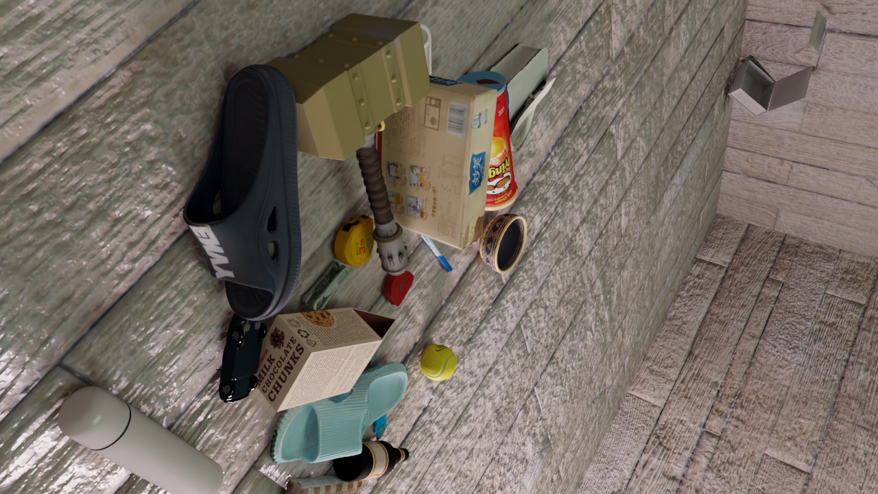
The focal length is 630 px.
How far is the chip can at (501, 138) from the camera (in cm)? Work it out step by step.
Opposite edges: (480, 71), (508, 206)
Real span across the view ≈ 22.2 cm
Apparent span = √((508 − 480)² + (206 − 71)²) = 138 px
Depth = focal length × real span / apparent span = 630 × 22.2 / 138 = 101.3 cm
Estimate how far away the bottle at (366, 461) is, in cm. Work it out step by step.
Opposite edges: (333, 467), (408, 451)
Real span across the view ≈ 13.2 cm
Apparent span = √((408 − 333)² + (467 − 451)²) = 77 px
Depth = focal length × real span / apparent span = 630 × 13.2 / 77 = 108.0 cm
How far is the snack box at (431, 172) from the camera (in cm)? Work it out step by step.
Opposite edges: (442, 78), (426, 236)
Real span across the view ≈ 21.1 cm
Apparent span = √((442 − 426)² + (236 − 78)²) = 159 px
Depth = focal length × real span / apparent span = 630 × 21.1 / 159 = 83.6 cm
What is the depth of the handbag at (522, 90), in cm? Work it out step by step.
Opposite edges: (544, 48), (516, 149)
Real span across the view ≈ 18.1 cm
Apparent span = √((544 − 516)² + (149 − 48)²) = 105 px
Depth = focal length × real span / apparent span = 630 × 18.1 / 105 = 108.6 cm
